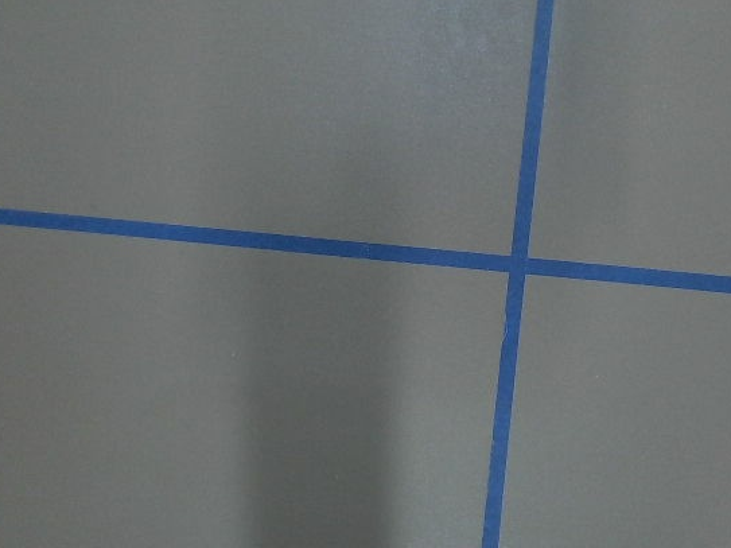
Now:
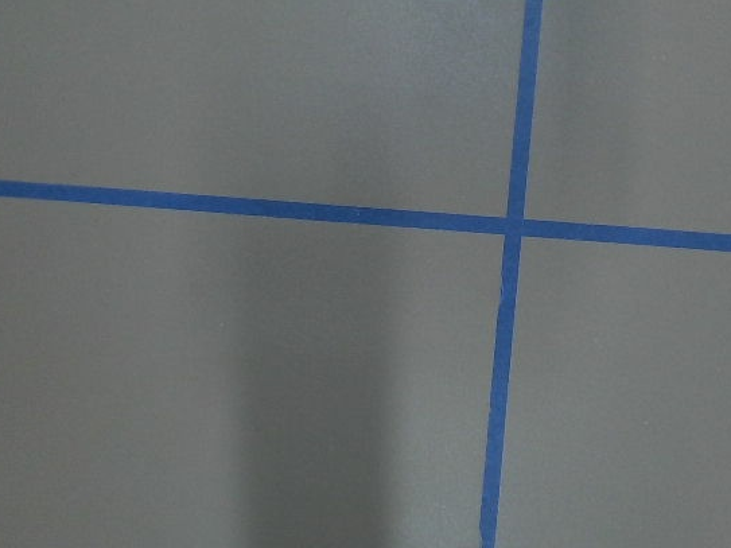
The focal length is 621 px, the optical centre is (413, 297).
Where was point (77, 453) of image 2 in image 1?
[88, 476]
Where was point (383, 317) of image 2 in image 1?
[389, 349]
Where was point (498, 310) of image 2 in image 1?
[502, 345]
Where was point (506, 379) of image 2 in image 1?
[509, 412]
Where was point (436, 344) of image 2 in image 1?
[441, 377]
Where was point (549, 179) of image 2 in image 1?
[553, 220]
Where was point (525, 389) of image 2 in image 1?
[527, 423]
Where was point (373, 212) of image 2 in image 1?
[382, 248]
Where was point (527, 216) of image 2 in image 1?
[531, 255]
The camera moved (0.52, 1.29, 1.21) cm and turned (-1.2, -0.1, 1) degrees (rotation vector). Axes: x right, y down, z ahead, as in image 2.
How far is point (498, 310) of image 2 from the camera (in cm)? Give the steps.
Match in image 1: (502, 345)
Lens distortion: small
Without the rotation = (502, 345) rotated by (1.2, 0.1, -1) degrees = (504, 330)
Disparity in y = 330 - 310 = 20 px
Pixels from centre = 330 - 297 = 33 px
Depth = (focal length · move down - pixels from centre · move ahead) / disparity = (621 · 1.29 - 33 · 1.21) / 20 = (801.09 - 39.93) / 20 = 761.16 / 20 = 38.1 cm
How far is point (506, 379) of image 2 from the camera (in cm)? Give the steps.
Match in image 1: (509, 412)
Lens distortion: small
Without the rotation = (509, 412) rotated by (1.2, 0.1, -1) degrees = (512, 397)
Disparity in y = 397 - 379 = 18 px
Pixels from centre = 397 - 297 = 100 px
Depth = (focal length · move down - pixels from centre · move ahead) / disparity = (621 · 1.29 - 100 · 1.21) / 18 = (801.09 - 121) / 18 = 680.09 / 18 = 37.8 cm
